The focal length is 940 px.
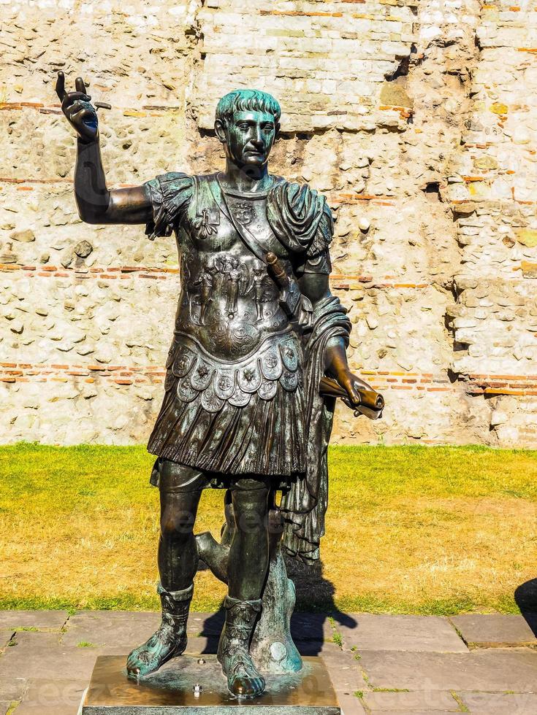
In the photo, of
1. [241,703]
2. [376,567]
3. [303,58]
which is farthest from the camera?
[303,58]

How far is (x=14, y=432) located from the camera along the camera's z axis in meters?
9.90

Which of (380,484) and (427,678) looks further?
(380,484)

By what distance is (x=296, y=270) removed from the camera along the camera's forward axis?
396cm

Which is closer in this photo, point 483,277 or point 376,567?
point 376,567

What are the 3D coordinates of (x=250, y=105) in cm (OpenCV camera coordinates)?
(-7, -98, 365)

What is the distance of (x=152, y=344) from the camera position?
10000 mm

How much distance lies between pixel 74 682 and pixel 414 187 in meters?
7.33

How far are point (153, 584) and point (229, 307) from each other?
109 inches

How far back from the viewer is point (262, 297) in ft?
12.3

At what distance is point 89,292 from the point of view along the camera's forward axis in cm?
994

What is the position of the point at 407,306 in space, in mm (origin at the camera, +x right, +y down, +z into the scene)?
(1530, -568, 10352)

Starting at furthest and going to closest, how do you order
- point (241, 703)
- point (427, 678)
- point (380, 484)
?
point (380, 484), point (427, 678), point (241, 703)

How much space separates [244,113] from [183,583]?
1.88 metres

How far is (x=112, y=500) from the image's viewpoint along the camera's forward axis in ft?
25.2

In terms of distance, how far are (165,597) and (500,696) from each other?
176 centimetres

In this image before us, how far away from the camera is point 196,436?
3.64m

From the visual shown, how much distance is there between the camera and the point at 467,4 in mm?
10508

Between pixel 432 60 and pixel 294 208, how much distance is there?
24.6 ft

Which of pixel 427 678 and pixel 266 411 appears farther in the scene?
pixel 427 678

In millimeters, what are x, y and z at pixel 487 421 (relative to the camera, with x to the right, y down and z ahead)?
(2388, 696, 10234)

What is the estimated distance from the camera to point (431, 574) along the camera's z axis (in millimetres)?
6188

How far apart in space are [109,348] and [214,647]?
5561mm
